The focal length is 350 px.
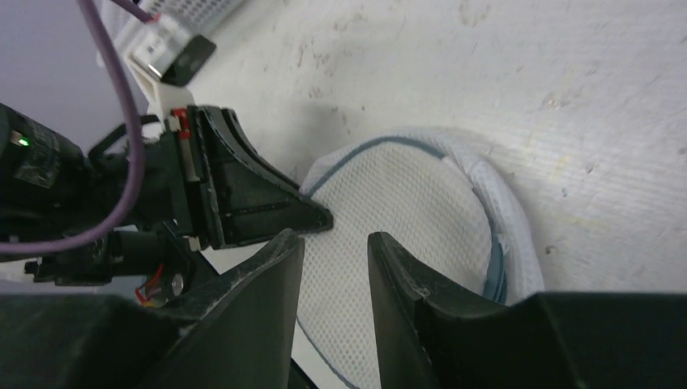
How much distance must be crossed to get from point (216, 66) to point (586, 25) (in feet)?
1.413

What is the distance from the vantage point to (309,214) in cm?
25.3

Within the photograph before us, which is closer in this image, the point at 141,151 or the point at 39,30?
the point at 141,151

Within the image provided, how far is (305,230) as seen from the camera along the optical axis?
0.256 metres

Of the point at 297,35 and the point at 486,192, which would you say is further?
the point at 297,35

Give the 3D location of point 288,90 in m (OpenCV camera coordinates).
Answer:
(-0.055, -0.107, 0.363)

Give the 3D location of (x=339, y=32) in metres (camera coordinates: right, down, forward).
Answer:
(-0.001, -0.147, 0.320)

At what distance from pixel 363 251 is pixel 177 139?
143mm

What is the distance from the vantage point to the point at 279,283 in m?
0.099

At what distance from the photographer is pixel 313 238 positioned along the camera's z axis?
26.7 centimetres

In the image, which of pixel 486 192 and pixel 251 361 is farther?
pixel 486 192

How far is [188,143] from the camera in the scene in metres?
0.227

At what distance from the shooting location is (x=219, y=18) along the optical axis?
1.539ft

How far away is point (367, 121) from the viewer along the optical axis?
284 mm

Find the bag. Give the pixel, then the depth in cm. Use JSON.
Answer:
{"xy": [405, 211], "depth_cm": 21.8}

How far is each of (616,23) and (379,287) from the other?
0.188m

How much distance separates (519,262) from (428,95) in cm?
13.6

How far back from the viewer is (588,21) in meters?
0.187
